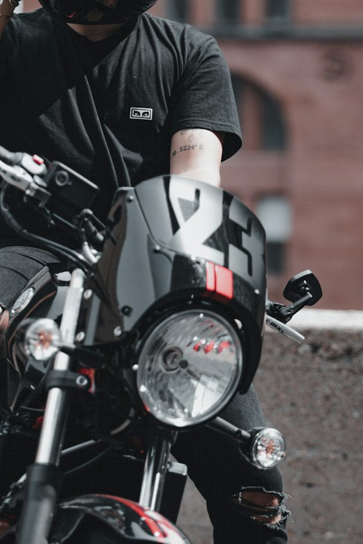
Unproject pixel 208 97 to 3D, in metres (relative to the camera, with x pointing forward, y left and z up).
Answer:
(2.81, -0.06, 0.41)

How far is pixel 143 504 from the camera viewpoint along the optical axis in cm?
218

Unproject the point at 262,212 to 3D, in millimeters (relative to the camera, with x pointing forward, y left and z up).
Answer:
(43401, -2916, 2144)

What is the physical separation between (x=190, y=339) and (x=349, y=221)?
1631 inches

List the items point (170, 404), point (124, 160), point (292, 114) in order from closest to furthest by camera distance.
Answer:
point (170, 404) → point (124, 160) → point (292, 114)

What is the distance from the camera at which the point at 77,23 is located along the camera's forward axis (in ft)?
9.17

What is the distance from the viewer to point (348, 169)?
4291 centimetres

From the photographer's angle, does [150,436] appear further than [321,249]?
No

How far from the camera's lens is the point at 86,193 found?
2199 mm

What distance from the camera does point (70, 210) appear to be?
2.20 meters

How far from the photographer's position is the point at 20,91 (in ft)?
9.23

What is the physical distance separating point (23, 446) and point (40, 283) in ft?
1.10

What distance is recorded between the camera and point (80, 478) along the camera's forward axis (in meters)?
2.44

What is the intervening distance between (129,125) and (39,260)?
38 centimetres

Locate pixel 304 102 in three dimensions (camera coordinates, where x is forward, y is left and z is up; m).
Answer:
(42.90, -4.40, 6.05)

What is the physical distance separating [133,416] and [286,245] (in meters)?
41.8

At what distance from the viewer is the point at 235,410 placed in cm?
258

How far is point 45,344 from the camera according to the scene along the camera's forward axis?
2118 mm

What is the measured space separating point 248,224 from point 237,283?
186 mm

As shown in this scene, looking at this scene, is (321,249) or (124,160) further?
(321,249)

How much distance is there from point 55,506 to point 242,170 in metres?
40.6

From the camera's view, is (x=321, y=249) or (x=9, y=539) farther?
(x=321, y=249)

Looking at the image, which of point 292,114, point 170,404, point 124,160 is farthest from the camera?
point 292,114
